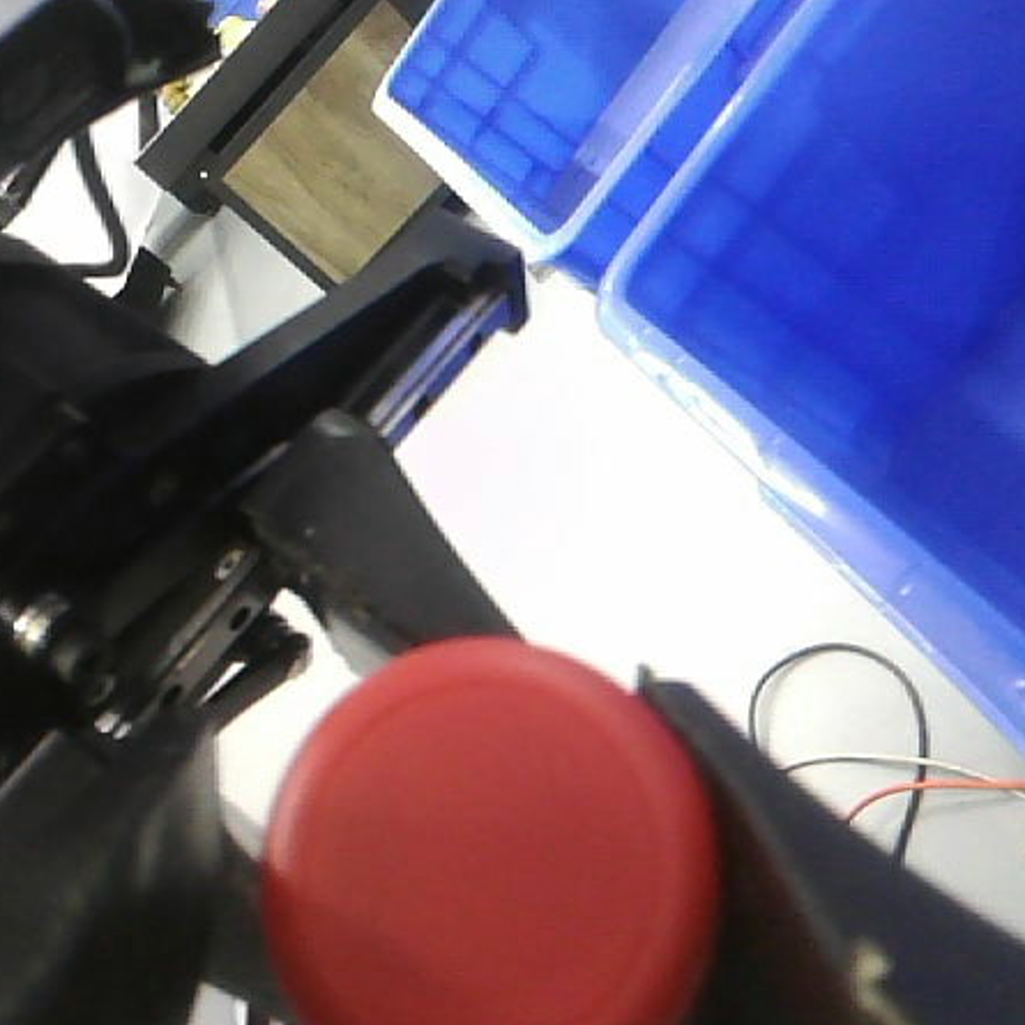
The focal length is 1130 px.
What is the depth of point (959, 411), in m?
0.48
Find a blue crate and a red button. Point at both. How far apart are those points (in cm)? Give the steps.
Blue crate: at (881, 279), depth ≈ 46.8 cm
Red button: at (491, 874), depth ≈ 9.0 cm
Gap in the image plane ≈ 21.9 cm
Depth gap = 46.8 - 9.0 = 37.8 cm
Straight-line distance = √(gap in the image plane² + depth gap²) = √(21.9² + 37.8²) = 43.7 cm
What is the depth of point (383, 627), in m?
0.14
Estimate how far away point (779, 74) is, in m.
0.42
